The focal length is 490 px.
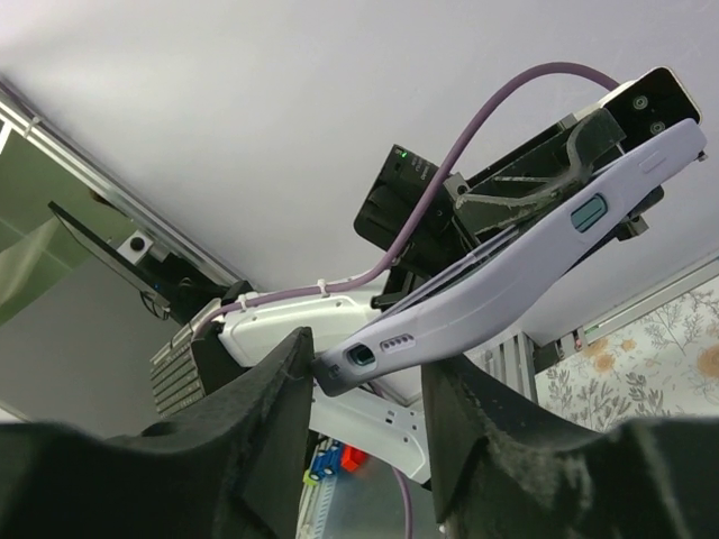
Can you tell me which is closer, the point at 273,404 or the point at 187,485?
the point at 187,485

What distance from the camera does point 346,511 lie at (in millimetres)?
867

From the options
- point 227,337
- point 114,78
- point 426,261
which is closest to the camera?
point 426,261

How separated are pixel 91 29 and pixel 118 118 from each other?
0.123 metres

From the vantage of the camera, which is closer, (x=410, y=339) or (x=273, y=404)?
(x=273, y=404)

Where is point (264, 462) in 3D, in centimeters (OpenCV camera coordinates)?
(-1.5, 3.1, 7.8)

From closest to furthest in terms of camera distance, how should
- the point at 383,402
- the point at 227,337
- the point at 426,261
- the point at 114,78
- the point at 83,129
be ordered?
1. the point at 426,261
2. the point at 227,337
3. the point at 383,402
4. the point at 114,78
5. the point at 83,129

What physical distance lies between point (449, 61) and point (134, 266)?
1.915 feet

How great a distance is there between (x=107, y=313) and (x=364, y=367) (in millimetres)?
2429

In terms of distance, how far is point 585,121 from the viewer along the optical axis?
249 mm

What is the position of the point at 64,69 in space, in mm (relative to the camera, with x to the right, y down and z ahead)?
(-434, -295, 720)

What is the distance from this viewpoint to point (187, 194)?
800 millimetres

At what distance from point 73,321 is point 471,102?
2.129 m

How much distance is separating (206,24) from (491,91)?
38.5 centimetres

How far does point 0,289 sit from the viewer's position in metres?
3.257

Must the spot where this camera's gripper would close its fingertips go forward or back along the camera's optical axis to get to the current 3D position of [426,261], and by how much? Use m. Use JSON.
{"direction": "forward", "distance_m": 0.206}

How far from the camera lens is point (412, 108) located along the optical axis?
0.652 metres

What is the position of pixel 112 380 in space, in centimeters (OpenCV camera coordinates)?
(-107.1, 48.1, 211.4)

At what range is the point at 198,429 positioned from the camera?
0.234 feet

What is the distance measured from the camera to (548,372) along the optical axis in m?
0.706

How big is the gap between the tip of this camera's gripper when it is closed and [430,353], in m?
0.033

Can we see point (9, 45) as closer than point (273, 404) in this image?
No

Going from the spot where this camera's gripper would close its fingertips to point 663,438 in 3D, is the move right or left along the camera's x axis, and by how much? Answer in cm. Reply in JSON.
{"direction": "right", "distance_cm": 1.8}

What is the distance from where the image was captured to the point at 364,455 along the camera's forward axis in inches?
37.04

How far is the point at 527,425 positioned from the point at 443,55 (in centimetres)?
61.6

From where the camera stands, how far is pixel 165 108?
72.3cm

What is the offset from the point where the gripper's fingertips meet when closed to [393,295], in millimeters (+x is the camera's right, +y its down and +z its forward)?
(25, 1, 233)
